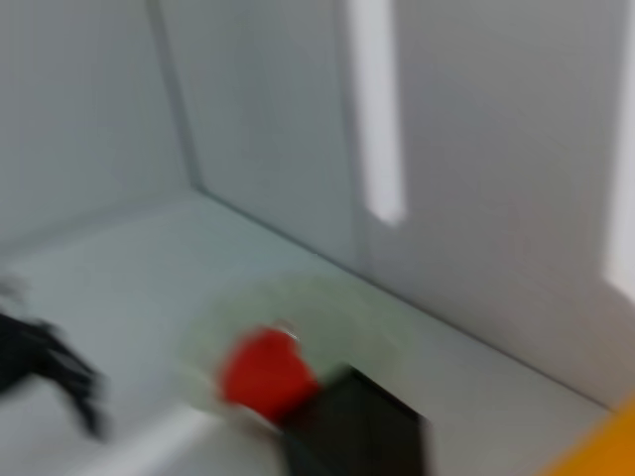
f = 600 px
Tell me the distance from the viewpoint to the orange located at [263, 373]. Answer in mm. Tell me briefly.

The orange located at [263, 373] sits 509 mm from the camera.

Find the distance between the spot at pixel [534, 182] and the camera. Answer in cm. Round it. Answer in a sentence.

The spot at pixel [534, 182] has a depth from the camera of 50 cm.

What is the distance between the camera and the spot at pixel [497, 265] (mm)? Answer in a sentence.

The z-distance from the camera to the spot at pixel [497, 265] is 566 mm.

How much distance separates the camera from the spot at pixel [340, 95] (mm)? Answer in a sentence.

The camera sees the spot at pixel [340, 95] at a depth of 645 mm.

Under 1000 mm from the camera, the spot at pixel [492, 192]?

Yep

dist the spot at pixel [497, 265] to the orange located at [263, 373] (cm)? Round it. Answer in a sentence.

As the crow flies, the spot at pixel [497, 265] to the orange located at [263, 373] is 24 cm.

